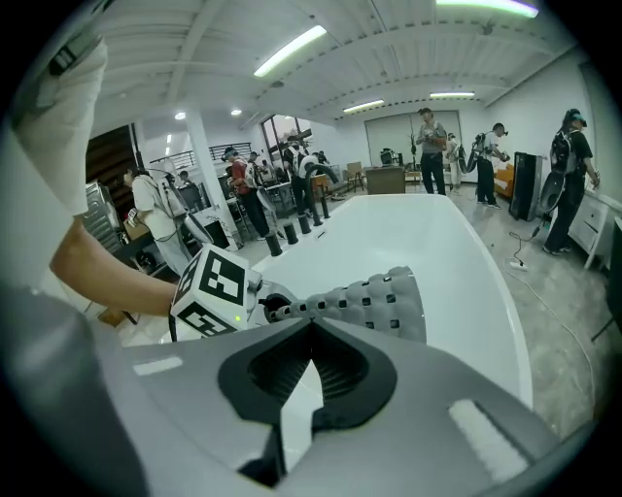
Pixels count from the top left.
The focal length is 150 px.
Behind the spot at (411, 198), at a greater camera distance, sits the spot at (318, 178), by 3.01 m.
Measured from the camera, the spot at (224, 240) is 2.04 m away.
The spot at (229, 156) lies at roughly 1.88 m from the camera.
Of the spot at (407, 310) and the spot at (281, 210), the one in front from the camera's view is the spot at (407, 310).
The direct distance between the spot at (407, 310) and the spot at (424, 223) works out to 1.09 m.
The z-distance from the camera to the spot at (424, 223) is 0.93 m.
